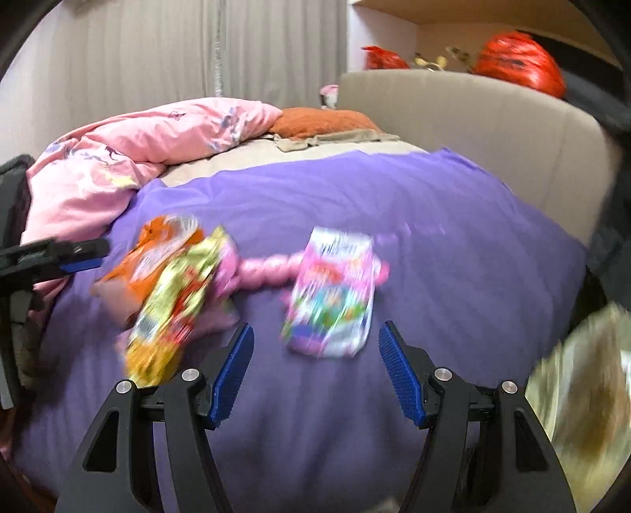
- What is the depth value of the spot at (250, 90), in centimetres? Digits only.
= 159.9
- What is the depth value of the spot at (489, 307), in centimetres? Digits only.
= 20.3
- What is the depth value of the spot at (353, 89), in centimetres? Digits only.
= 107.3
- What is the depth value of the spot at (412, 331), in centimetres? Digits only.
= 19.0
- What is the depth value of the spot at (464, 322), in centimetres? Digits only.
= 19.3
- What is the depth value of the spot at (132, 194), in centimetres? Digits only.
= 41.9
